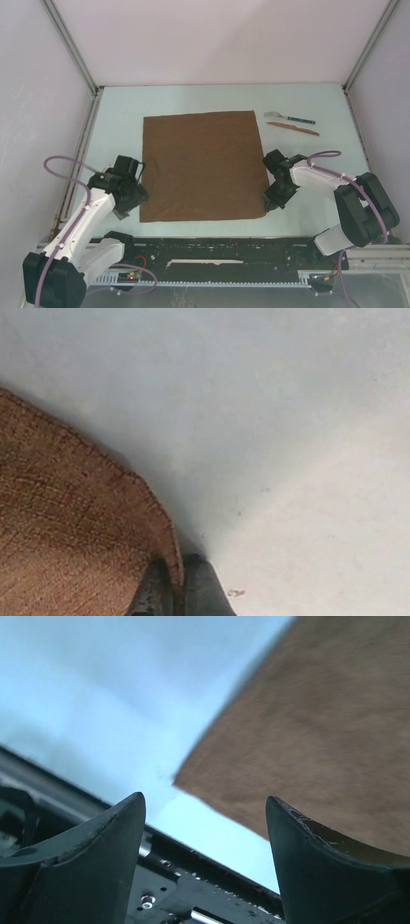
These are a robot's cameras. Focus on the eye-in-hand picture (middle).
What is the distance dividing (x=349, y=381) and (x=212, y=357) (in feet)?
0.08

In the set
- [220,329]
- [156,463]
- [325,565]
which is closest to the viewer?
[220,329]

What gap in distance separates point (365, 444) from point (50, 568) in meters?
0.08

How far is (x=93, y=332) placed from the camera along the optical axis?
98 mm

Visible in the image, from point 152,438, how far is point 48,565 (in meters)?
0.05

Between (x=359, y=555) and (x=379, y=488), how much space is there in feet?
0.08

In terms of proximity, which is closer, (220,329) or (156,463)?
(220,329)

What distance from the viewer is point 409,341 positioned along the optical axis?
0.327ft

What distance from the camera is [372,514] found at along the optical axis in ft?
0.43

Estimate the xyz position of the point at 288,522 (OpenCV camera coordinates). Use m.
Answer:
(0.018, 0.013, 0.134)

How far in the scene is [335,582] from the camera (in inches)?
6.00

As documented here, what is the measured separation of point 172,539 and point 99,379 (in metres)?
0.04

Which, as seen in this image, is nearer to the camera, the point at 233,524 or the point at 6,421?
the point at 6,421

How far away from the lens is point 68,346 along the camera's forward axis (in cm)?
10.0

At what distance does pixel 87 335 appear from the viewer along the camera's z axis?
0.323 ft

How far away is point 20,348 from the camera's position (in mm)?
100

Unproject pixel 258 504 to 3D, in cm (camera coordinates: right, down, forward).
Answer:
(1.1, 0.9, 12.9)

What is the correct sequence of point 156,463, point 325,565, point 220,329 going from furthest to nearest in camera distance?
point 325,565 > point 156,463 > point 220,329

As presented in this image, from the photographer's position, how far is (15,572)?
145 millimetres

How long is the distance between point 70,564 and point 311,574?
0.192ft

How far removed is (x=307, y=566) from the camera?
14.7 cm

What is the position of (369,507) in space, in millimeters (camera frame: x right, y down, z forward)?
(35, 10, 130)
